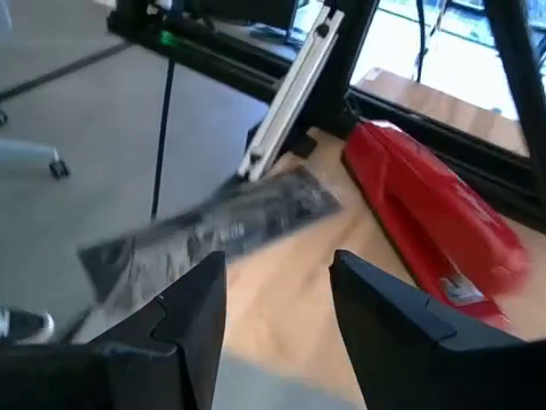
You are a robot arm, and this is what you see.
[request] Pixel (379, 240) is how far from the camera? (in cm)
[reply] ~28.5 cm.
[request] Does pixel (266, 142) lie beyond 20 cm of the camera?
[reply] Yes.
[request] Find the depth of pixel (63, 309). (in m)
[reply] ~0.858 m.
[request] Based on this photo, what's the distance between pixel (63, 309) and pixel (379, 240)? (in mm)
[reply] ~855 mm.
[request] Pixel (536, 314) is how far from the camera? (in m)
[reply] ~0.265 m.
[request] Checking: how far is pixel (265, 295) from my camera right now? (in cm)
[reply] ~23.1 cm.
